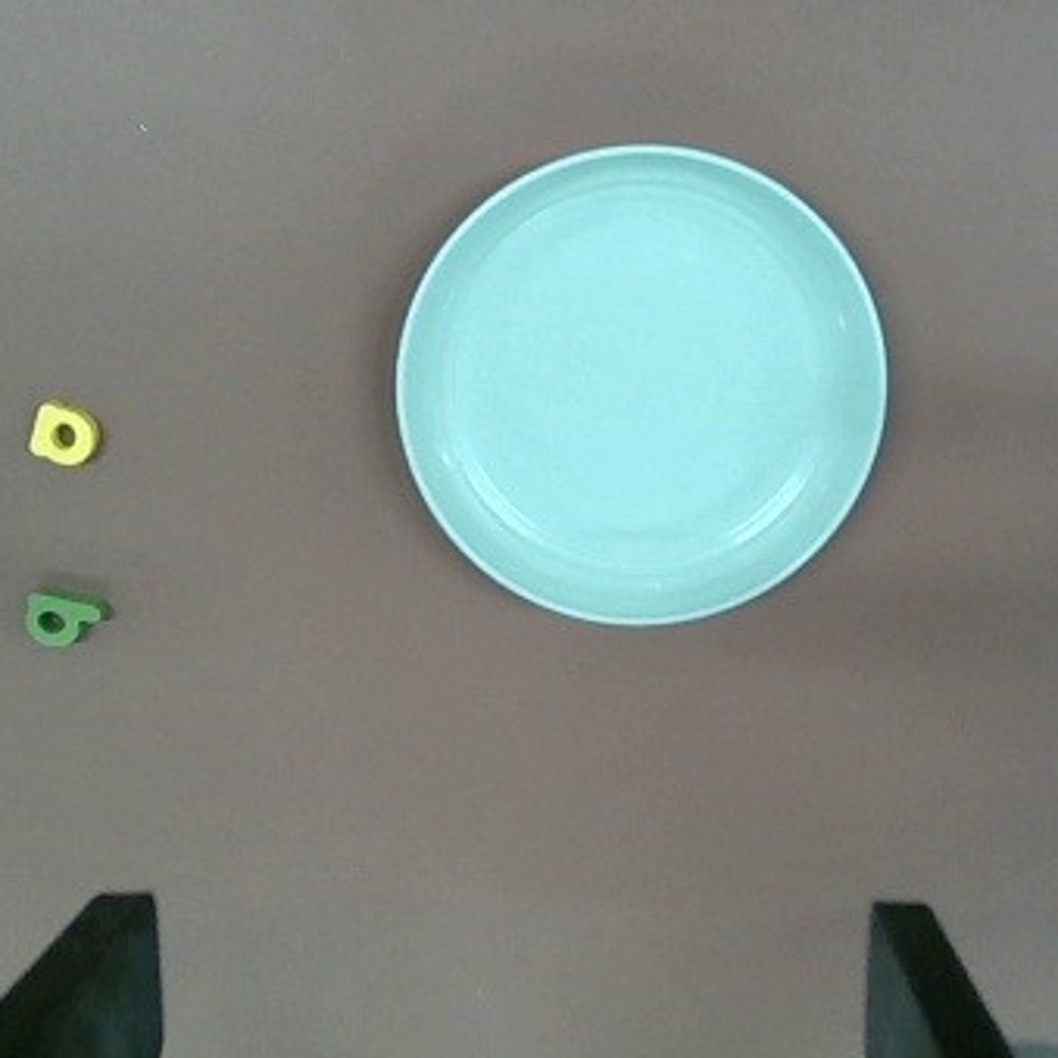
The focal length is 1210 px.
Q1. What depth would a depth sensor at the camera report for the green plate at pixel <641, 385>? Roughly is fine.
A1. 51cm

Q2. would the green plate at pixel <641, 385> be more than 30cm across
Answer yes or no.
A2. no

